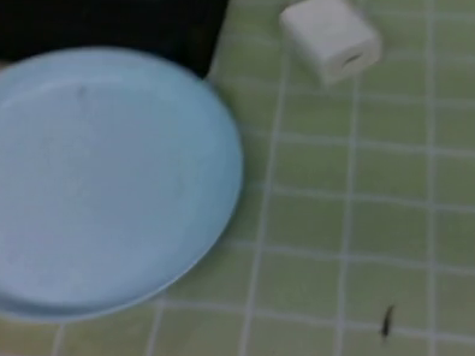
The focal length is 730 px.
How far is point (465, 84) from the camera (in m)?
0.494
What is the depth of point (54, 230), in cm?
42.0
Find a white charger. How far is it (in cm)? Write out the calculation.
Position in the image: (330, 34)
Opposite edges: (302, 55), (360, 14)
Size in pixels = √((360 − 302)² + (55 − 14)²) = 71 px
Physical size ≈ 4.9 cm
Distance from the camera = focal length × physical size / size in pixels = 730 × 4.9 / 71 = 50.4 cm
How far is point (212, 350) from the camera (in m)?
0.383
